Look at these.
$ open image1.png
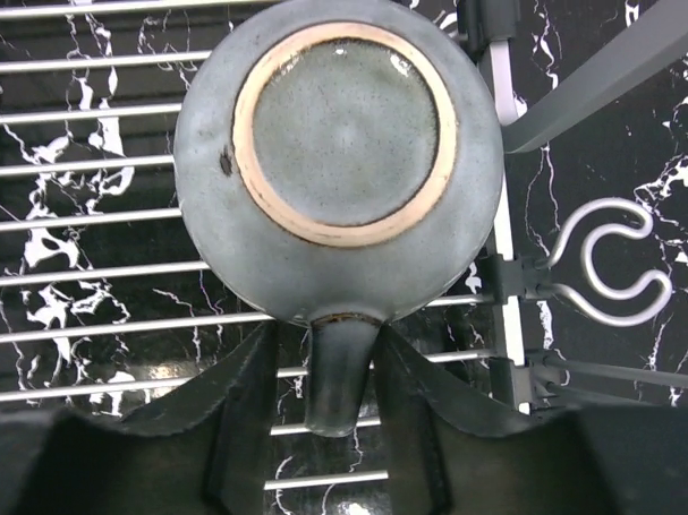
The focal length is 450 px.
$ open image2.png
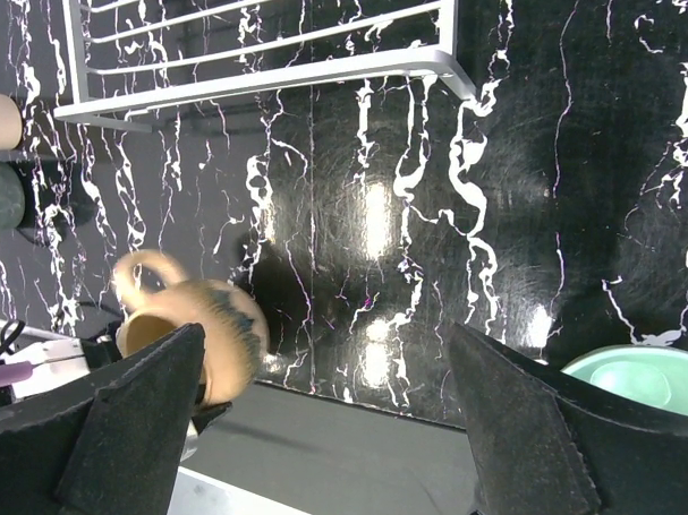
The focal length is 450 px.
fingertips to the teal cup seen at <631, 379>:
22.4 centimetres
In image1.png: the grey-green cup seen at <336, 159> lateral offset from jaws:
right 0.4 centimetres
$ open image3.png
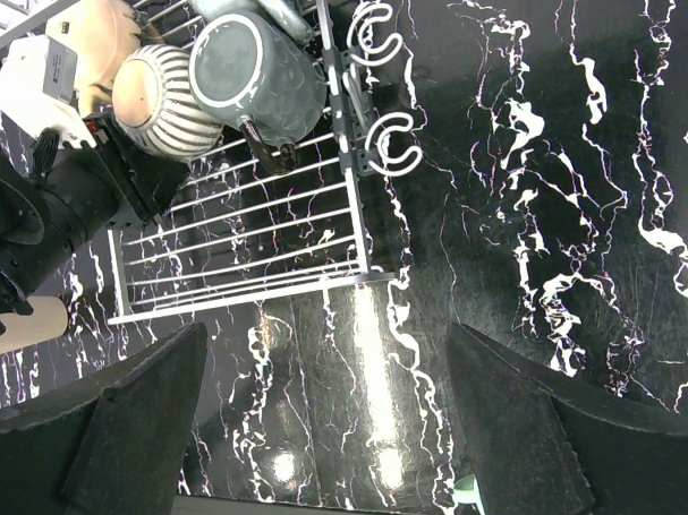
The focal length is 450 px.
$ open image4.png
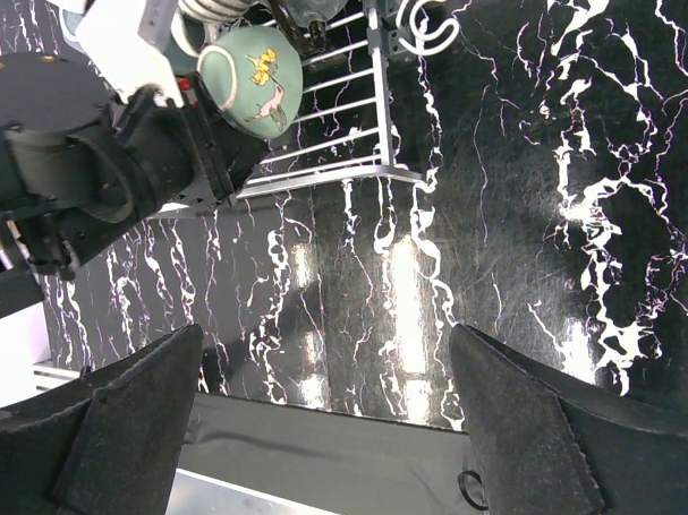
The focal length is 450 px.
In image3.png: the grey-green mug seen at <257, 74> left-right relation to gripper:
left
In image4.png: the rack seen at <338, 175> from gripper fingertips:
20.9 centimetres
